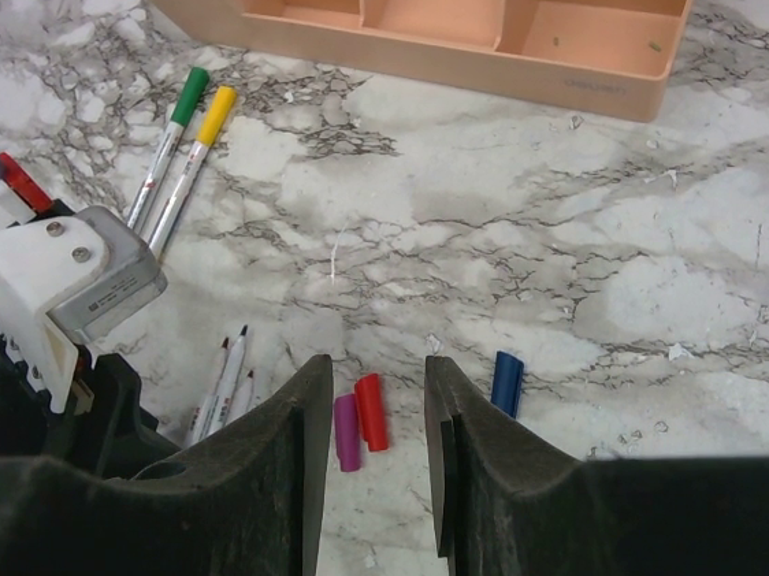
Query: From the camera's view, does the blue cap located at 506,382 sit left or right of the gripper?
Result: right
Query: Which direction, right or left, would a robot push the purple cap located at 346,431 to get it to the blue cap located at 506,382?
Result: right
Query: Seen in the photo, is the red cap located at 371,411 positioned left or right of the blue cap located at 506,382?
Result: left
